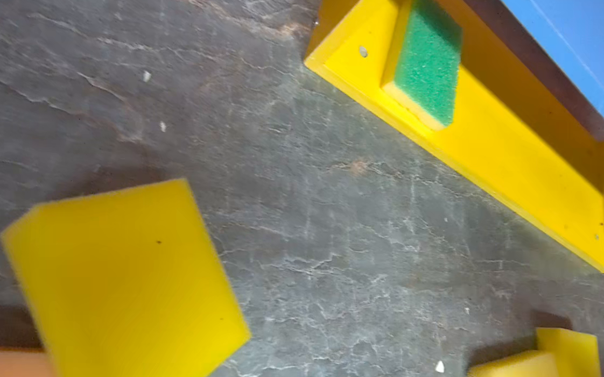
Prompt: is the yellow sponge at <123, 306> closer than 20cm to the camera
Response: yes

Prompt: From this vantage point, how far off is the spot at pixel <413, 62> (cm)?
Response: 30.6cm

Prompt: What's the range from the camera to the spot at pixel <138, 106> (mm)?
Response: 221mm

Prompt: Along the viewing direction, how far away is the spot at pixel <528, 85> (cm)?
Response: 45.1cm

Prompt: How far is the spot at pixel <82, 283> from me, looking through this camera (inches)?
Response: 5.8in

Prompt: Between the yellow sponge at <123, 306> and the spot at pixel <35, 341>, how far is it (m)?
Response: 0.056m

